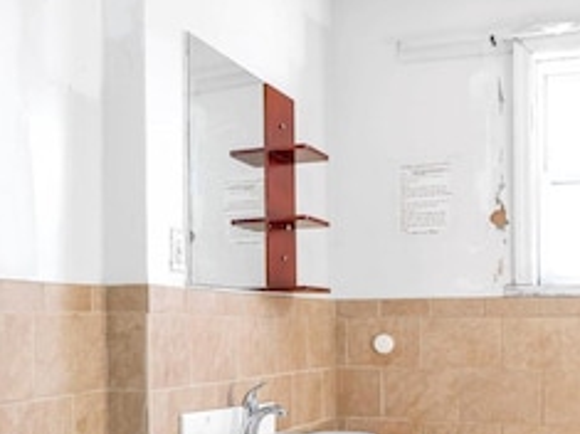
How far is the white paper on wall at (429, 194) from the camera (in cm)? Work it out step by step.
Edge pixels: (425, 162), (425, 234)
True size ≈ 29.2 cm
Apparent size = 234 − 162 = 72 px
Focal length ≈ 910 px
Distance = focal length × true size / apparent size = 910 × 29.2 / 72 = 369.1 cm
